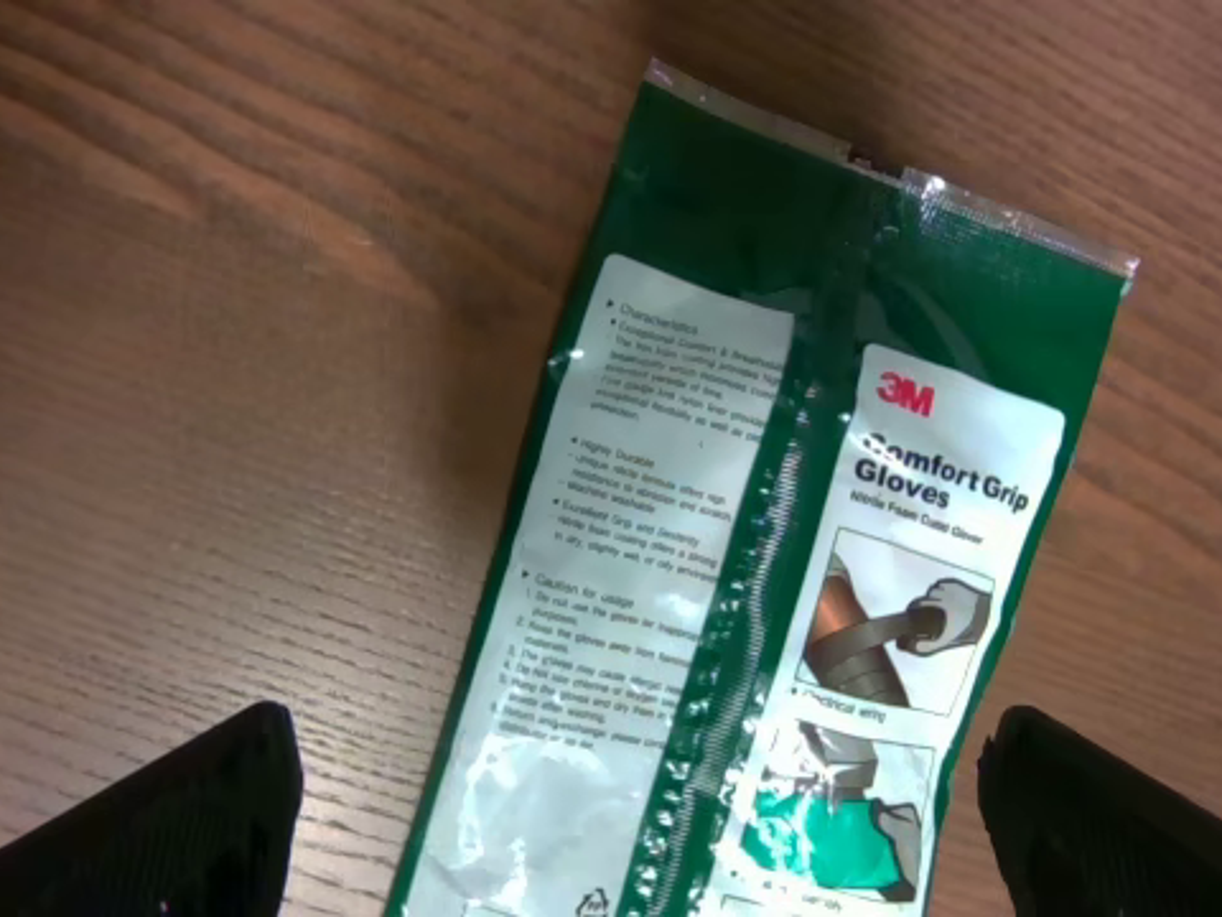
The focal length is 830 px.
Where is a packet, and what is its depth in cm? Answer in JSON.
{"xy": [836, 329], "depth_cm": 20.8}
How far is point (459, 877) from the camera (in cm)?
19.6
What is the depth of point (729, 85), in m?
0.216
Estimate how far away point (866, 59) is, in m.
0.222
